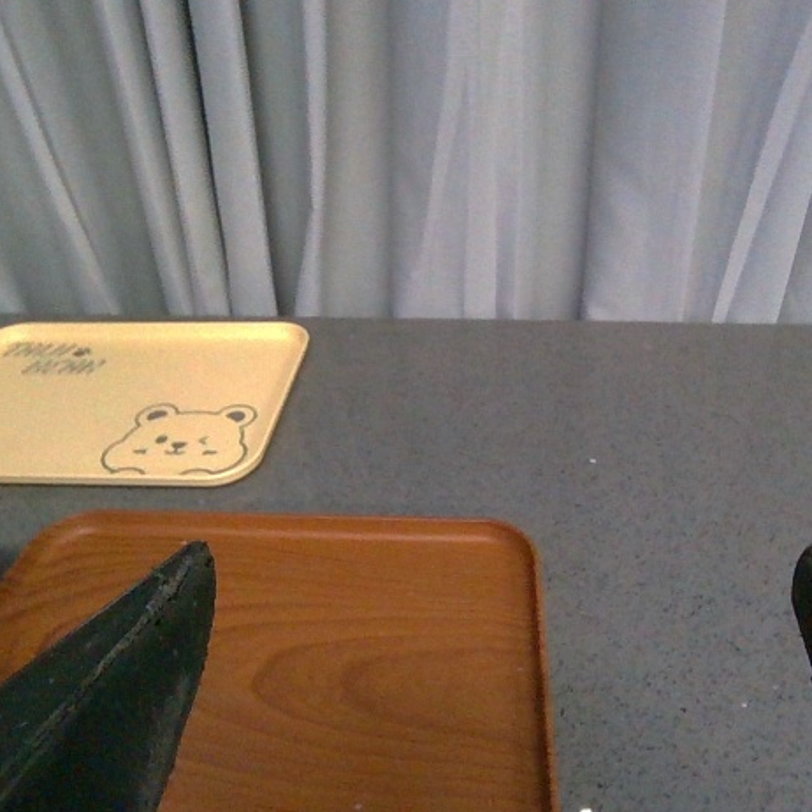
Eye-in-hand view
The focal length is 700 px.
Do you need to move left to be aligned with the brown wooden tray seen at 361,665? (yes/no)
yes

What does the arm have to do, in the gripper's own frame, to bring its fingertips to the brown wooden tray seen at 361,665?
left by 5.3 cm; down by 22.7 cm; forward by 17.1 cm

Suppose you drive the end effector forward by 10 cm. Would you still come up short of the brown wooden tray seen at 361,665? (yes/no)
yes

